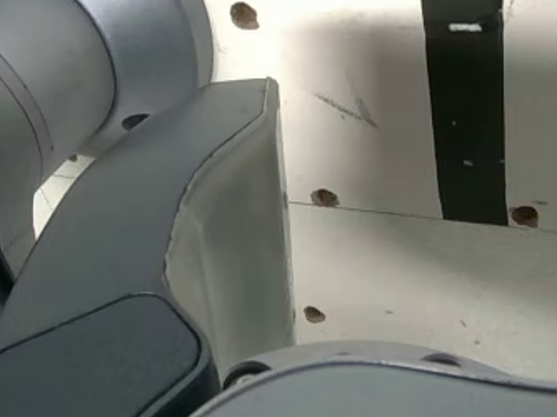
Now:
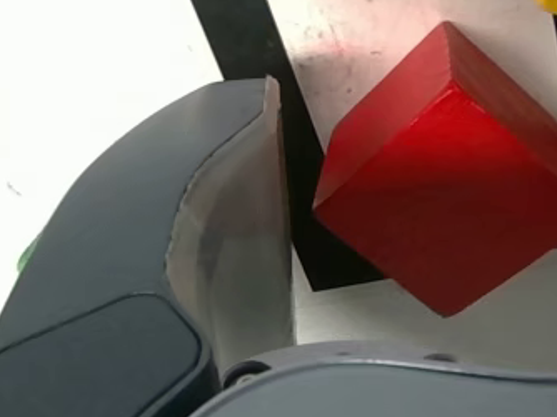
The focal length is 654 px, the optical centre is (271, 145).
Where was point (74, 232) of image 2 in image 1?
on the gripper
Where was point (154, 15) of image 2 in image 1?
out of view
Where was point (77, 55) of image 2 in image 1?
out of view
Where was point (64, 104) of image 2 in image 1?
out of view
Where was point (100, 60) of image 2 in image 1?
out of view
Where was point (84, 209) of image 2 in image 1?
on the gripper
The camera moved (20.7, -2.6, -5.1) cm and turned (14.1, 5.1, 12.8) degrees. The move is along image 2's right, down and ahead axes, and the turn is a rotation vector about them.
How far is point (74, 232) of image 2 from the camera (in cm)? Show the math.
In image 1: it moves with the camera, so can't triangulate
Depth: about 8.5 cm
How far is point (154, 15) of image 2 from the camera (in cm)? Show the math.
In image 1: out of view, so can't triangulate
Depth: about 16.3 cm
